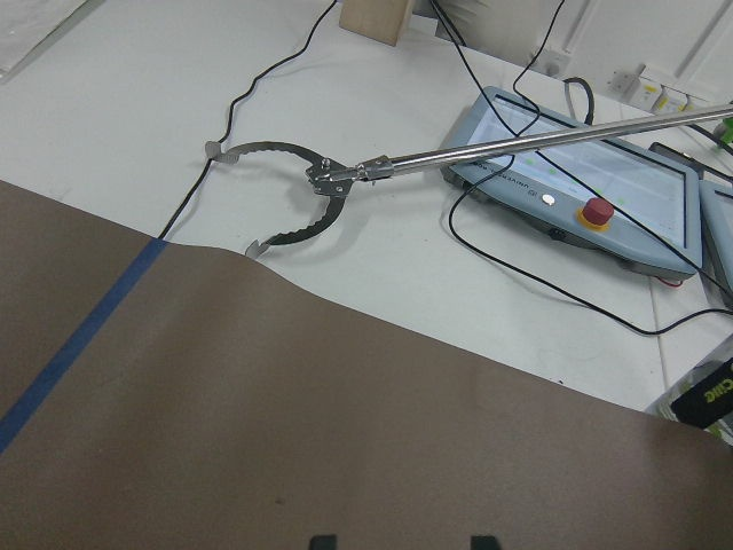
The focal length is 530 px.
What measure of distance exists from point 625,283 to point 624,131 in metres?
0.214

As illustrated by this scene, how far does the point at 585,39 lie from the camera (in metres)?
1.939

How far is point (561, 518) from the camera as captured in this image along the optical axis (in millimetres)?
259

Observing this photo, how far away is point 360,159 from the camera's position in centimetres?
59.8

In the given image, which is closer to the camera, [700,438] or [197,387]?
[197,387]

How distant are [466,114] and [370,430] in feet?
1.837

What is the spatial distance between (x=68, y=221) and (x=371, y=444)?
0.214m

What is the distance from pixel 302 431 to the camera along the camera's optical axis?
257 millimetres

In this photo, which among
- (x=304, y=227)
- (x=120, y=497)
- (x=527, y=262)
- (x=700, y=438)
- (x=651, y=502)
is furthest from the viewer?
(x=527, y=262)

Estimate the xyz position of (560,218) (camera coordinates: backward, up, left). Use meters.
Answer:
(-0.553, 0.062, -0.201)

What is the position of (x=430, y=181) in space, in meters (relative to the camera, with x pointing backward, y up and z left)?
(-0.597, 0.108, -0.071)

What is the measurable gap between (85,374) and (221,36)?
0.588 m

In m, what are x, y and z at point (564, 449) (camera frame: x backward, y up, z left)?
(-0.284, -0.092, -0.105)

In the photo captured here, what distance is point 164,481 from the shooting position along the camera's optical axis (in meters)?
0.227

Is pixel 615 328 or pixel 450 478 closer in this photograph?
pixel 450 478

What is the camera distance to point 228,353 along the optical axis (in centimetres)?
27.5

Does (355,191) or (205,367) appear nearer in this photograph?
(205,367)

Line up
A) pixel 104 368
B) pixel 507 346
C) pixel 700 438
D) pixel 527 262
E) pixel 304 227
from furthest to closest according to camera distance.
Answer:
pixel 527 262
pixel 304 227
pixel 507 346
pixel 700 438
pixel 104 368

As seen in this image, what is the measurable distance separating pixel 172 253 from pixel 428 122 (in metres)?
0.463

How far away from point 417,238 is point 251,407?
30.8 centimetres

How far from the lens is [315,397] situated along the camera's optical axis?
0.271 meters

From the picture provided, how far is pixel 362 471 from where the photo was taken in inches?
9.88

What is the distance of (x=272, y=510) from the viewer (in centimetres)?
23.0
